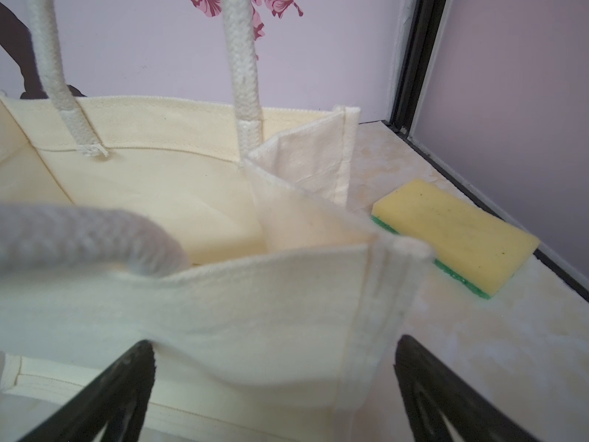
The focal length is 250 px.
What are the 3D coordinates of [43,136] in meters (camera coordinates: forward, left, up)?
(0.149, 0.167, 0.052)

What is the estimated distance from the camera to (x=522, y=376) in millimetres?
175

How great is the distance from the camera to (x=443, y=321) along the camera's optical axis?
0.201 metres

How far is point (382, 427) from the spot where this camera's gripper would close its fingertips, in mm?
106

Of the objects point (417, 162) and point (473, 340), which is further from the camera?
point (417, 162)

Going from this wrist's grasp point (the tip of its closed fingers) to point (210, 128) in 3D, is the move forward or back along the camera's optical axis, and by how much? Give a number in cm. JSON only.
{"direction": "forward", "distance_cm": 3.9}

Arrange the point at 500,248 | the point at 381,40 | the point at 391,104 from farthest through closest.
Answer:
the point at 391,104 → the point at 381,40 → the point at 500,248

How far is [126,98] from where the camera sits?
0.435ft

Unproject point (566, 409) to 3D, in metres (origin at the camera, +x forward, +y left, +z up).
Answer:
(0.163, -0.159, -0.103)

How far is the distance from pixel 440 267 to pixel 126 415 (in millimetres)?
241

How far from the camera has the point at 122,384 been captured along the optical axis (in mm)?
70

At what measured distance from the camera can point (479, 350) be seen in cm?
18.6

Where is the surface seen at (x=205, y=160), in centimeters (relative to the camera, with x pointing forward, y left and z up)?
(14.8, 5.6, 3.5)

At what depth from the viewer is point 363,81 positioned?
1.510 ft

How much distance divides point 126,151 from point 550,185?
41.4 cm

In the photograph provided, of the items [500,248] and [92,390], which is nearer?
[92,390]

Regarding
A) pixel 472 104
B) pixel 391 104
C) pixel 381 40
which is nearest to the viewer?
pixel 472 104

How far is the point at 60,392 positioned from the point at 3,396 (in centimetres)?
4.4

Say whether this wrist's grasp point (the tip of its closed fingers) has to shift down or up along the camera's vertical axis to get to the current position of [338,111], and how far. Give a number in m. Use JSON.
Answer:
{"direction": "up", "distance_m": 0.094}

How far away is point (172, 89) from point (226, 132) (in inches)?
13.98

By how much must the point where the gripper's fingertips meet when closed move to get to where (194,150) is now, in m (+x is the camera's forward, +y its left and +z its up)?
(0.049, 0.054, 0.088)

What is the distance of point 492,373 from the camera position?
17.6 centimetres

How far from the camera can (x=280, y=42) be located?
1.311ft

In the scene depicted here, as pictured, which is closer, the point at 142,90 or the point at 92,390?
the point at 92,390

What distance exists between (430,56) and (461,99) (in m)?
0.091

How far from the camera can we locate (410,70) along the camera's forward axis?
1.418ft

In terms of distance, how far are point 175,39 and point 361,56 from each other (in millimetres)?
311
